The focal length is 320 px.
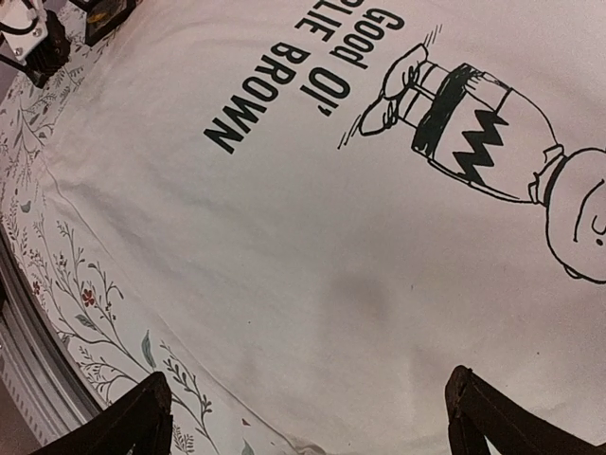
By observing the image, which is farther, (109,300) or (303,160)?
(109,300)

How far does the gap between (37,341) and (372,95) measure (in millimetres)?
385

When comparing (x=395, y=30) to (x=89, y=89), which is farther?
(x=89, y=89)

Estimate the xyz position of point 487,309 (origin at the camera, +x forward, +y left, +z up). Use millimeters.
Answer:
(162, -106, -48)

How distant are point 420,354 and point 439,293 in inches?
1.45

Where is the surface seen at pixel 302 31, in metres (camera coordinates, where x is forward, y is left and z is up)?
(0.207, 0.001, 0.142)

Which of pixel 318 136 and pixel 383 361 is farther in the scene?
pixel 318 136

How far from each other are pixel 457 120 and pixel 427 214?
63 mm

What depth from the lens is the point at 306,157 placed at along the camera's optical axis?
19.5 cm

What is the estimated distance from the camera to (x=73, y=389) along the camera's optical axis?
0.225m

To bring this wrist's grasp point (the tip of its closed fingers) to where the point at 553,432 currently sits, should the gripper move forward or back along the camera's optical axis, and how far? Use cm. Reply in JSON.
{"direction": "back", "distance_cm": 4.6}

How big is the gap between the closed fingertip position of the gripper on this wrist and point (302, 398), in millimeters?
102

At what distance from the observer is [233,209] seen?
20.2 centimetres

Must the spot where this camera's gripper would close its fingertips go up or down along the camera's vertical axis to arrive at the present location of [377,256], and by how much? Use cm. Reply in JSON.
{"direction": "up", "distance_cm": 3.6}

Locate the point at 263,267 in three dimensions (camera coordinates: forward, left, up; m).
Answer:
(0.194, 0.025, -0.025)

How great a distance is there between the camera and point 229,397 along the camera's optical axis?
191 mm

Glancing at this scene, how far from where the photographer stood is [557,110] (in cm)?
16.1

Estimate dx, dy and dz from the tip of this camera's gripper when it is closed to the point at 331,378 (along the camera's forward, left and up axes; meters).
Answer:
(0.085, -0.015, -0.038)

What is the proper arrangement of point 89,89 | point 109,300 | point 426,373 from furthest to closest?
point 89,89, point 109,300, point 426,373

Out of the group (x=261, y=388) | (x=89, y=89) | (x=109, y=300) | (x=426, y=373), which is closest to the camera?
(x=426, y=373)

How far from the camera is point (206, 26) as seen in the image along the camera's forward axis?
228 millimetres

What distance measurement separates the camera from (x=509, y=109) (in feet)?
0.556

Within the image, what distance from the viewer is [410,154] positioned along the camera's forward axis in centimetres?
18.2

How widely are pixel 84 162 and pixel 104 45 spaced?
13.6 cm

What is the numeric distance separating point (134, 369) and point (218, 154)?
0.174 meters

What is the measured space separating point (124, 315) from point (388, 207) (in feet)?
0.674

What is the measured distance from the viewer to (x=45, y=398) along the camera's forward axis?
235 millimetres
